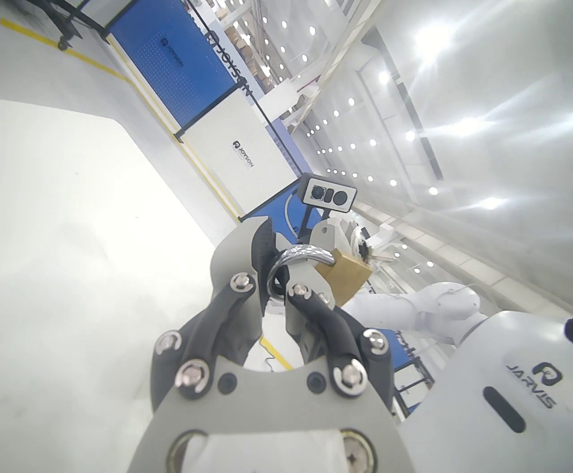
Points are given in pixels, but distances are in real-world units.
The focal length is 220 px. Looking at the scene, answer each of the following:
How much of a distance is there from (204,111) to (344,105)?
4.813m

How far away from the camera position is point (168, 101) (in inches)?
111.90

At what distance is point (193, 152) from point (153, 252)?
3.091m

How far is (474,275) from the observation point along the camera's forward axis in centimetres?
499.5

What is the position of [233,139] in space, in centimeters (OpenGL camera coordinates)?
(-63.7, 137.4, -300.5)

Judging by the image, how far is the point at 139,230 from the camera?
446mm

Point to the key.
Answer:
(379, 255)

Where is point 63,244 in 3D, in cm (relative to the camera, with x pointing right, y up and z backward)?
(-30.5, -1.2, -28.8)

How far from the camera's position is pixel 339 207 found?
0.267 metres

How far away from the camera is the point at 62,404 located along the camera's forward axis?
19.6 cm

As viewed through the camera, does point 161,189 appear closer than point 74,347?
No

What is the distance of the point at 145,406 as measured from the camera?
270 mm

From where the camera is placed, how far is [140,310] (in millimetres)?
347

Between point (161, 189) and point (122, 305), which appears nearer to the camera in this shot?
point (122, 305)

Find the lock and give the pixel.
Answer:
(346, 277)

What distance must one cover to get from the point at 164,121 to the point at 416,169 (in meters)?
5.593

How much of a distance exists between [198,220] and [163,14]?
2.709 metres

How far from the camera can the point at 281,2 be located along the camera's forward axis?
5.097 metres
